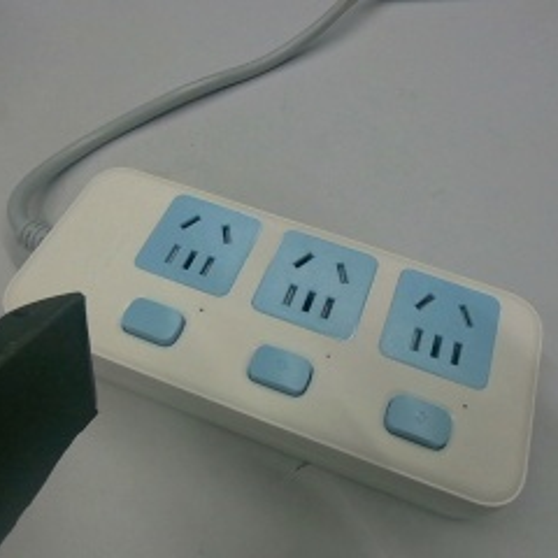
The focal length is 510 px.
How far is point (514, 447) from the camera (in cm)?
14.1
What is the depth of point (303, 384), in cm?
14.6
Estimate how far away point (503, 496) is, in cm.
13.5
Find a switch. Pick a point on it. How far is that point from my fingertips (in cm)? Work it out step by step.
Where the fingertips would meet: pixel (332, 308), depth ≈ 11.2 cm
Switch: pixel (282, 370), depth ≈ 14.8 cm
Ahead = object depth - fingertip depth = 14.8 - 11.2 = 3.6 cm
Right of the fingertips ≈ -1.2 cm
Down from the fingertips ≈ 2.0 cm
Total distance = √(ahead² + right² + down²) = √(3.6² + (-1.2)² + 2.0²) = 4.3 cm
